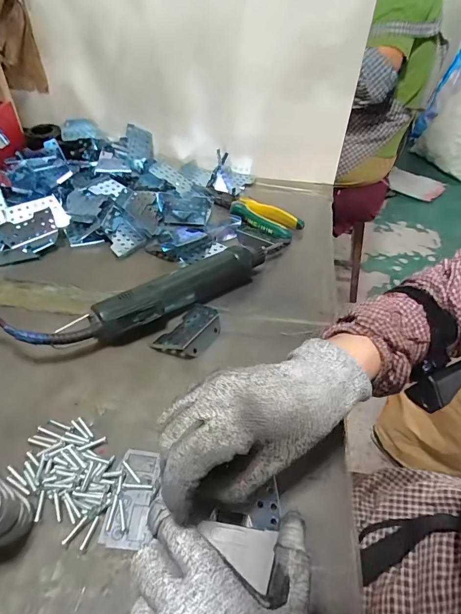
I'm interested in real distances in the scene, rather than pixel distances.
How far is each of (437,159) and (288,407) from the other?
2.550 meters

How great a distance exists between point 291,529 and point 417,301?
22.7 centimetres

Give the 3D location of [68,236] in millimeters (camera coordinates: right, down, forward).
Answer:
(-218, -95, 514)

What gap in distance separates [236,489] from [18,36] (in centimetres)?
69.3

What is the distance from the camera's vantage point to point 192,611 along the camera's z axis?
0.193 meters

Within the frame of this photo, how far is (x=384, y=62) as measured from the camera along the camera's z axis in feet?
3.031

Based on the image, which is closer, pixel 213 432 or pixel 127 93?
pixel 213 432

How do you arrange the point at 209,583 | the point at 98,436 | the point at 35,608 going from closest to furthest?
the point at 209,583 < the point at 35,608 < the point at 98,436

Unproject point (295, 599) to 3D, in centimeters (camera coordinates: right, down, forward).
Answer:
(3.8, 17.1, 22.3)

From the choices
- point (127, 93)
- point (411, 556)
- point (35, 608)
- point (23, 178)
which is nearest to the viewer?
point (35, 608)

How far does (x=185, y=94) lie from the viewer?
0.590 m

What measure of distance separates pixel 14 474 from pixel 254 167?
0.578 metres

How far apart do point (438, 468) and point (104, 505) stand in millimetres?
1032

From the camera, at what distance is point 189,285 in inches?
16.49

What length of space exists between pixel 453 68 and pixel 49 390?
2.780m

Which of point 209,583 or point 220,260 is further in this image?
point 220,260

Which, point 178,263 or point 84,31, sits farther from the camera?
point 84,31

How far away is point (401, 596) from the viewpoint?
0.370m

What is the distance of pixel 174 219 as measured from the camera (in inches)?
21.96

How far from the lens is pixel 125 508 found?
277 millimetres

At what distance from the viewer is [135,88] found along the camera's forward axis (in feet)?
1.993

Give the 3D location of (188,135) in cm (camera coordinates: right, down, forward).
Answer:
(-7.2, -29.2, 64.9)

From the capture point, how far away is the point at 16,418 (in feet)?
1.082
